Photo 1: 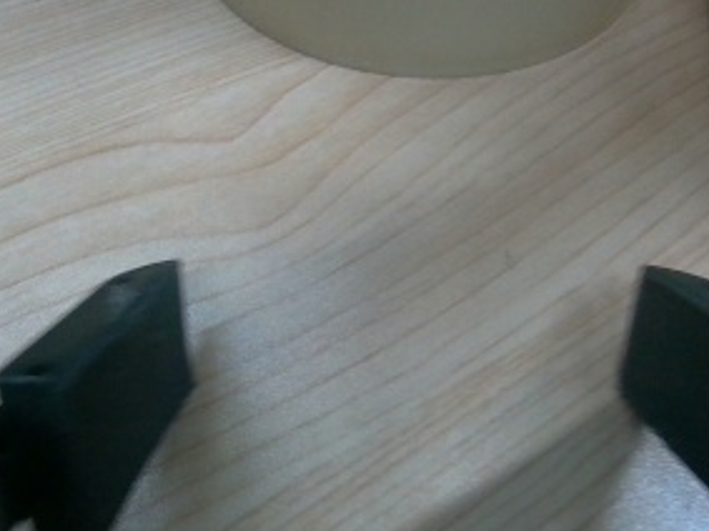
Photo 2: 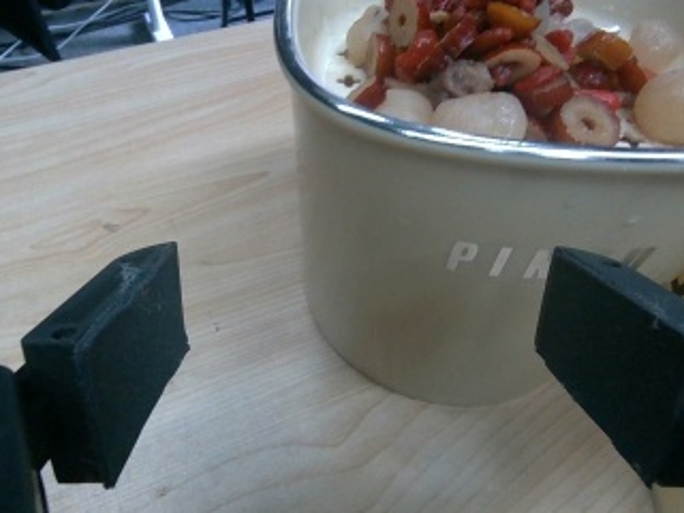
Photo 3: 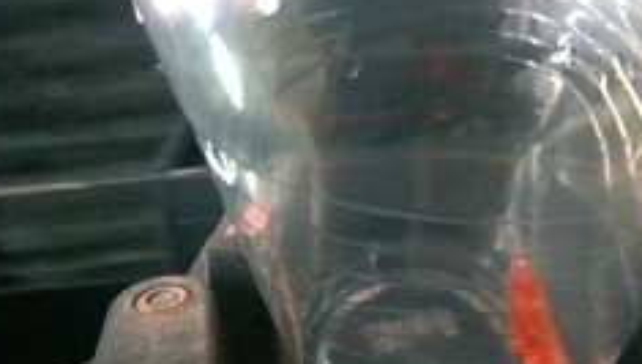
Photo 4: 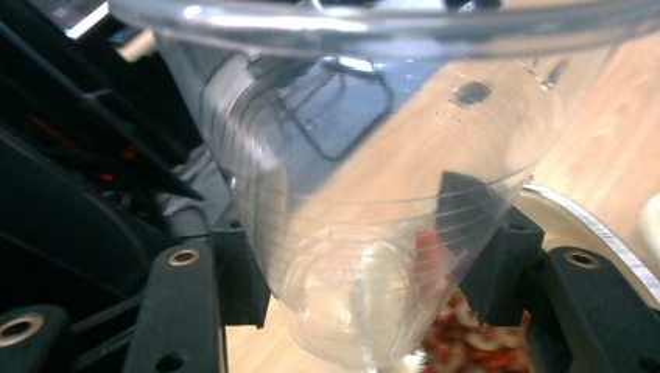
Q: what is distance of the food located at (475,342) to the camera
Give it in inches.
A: Close to 6.6 inches.
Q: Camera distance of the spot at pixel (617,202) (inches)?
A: It's 11.8 inches away.
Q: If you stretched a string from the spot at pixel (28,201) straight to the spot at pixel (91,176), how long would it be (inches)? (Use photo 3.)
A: My estimate is 8.8 inches.
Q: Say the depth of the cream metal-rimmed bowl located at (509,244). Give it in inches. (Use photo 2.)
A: Close to 4.5 inches.
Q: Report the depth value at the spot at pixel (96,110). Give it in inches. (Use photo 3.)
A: The spot at pixel (96,110) sits about 75.7 inches away.
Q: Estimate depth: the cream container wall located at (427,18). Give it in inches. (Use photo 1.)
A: Maybe 4.7 inches.
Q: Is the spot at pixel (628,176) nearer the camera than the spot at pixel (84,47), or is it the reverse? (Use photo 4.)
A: The spot at pixel (628,176) is closest.
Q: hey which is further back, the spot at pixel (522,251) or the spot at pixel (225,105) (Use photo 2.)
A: The spot at pixel (225,105), by depth.
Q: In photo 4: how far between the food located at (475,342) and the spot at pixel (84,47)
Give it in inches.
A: It comes to 64.2 inches.
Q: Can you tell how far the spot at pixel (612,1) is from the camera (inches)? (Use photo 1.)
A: Looks like 5.3 inches.
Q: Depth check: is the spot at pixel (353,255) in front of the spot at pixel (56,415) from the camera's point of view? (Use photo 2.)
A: no
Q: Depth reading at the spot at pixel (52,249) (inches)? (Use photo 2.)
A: Approximately 9.2 inches.
